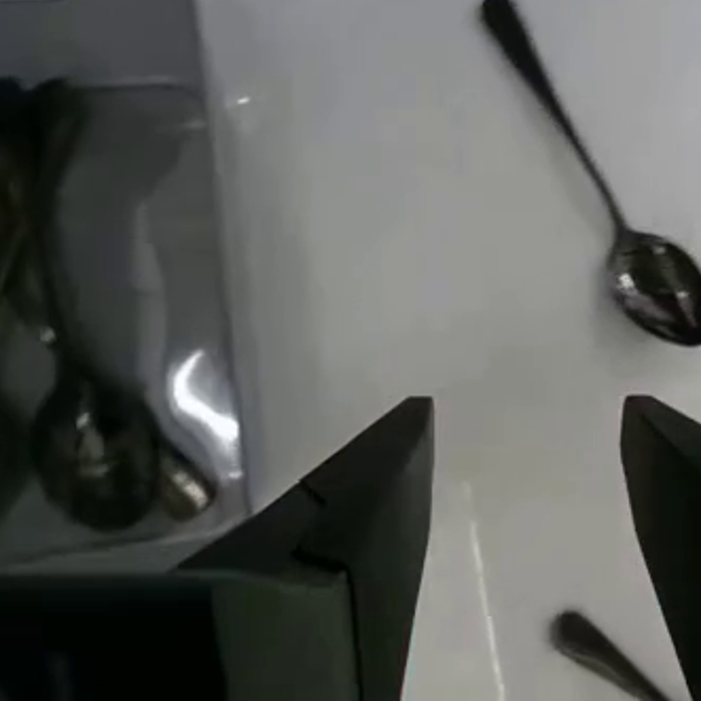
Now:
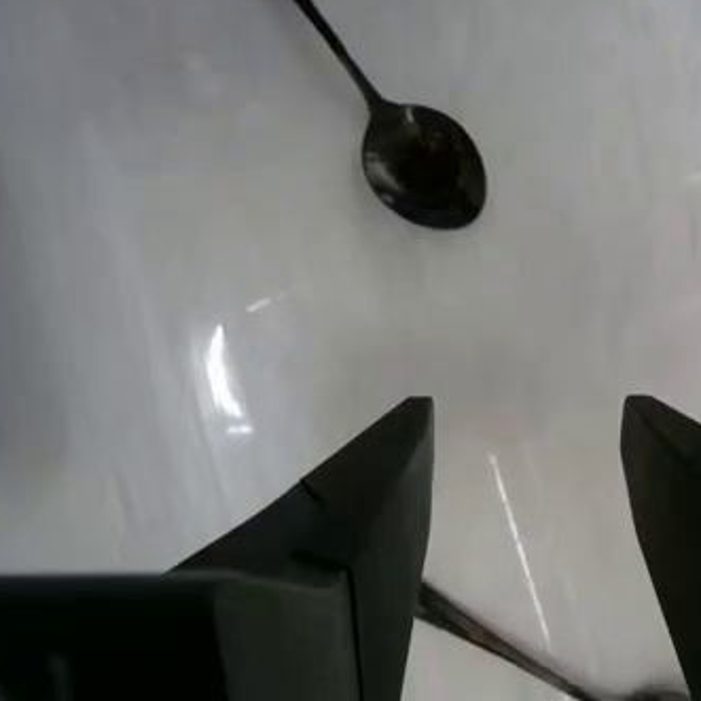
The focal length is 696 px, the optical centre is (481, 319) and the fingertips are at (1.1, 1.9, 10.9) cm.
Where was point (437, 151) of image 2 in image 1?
[674, 279]
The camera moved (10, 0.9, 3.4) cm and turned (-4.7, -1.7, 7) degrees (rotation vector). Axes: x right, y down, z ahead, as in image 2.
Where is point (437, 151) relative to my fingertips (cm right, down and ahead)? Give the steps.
In image 1: (674, 279)
Lens distortion: small
Corrected for the turn = (674, 279) rotated by (4.7, 1.7, -7) degrees = (688, 196)
Disparity in x = 688 − 437 = 251 px
Pixels from centre = 688 − 481 = 207 px
Depth = (focal length × move right − pixels from centre × move ahead) ÷ disparity = (696 × 10 − 207 × 3.4) ÷ 251 = (6960 − 703.8) ÷ 251 = 6256.2 ÷ 251 = 24.9 cm
Right of the camera = (x − centre x) × depth ÷ focal length = (437 − 481) × 24.9 ÷ 696 = -1.6 cm
Down from the camera = (y − centre y) × depth ÷ focal length = (151 − 319) × 24.9 ÷ 696 = -6.0 cm
Offset = (right, down, depth) − fingertips = (-1.6, -6.0, 24.9) − (1.1, 1.9, 10.9) = (-2.7, -7.9, 14.0) cm
If I closed now, would that point be between the fingertips? no
